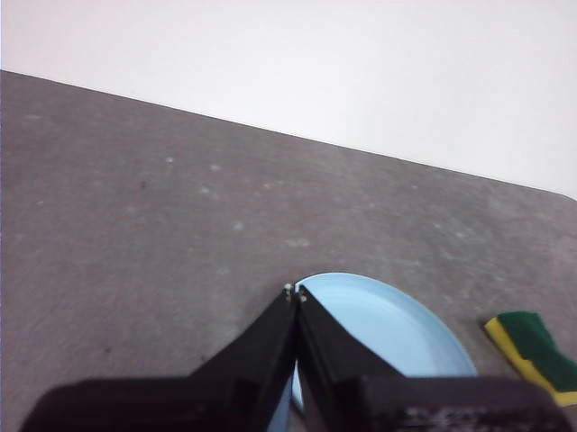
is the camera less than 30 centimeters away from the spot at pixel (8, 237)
no
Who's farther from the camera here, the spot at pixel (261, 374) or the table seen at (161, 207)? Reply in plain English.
When the spot at pixel (261, 374) and the table seen at (161, 207) are compared by camera distance, the farther is the table seen at (161, 207).
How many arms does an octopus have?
Eight arms.
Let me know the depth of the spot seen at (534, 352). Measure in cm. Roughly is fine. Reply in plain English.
Measured from the camera, the spot seen at (534, 352) is 45 centimeters away.
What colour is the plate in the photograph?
The plate is light blue.
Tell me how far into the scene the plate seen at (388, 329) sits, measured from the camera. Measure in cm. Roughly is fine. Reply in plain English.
The camera is separated from the plate seen at (388, 329) by 43 centimeters.
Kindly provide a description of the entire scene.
A dark, speckled surface fills most of the view, with a plain white area beyond its far edge. A round plate lies near the bottom, and a green and yellow object resembling a sponge rests at the right. The black jaws of a gripper extend into view from the bottom.
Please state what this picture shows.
The picture shows a plate and a green and yellow object resembling a sponge on a dark speckled surface, with a black gripper in the foreground.
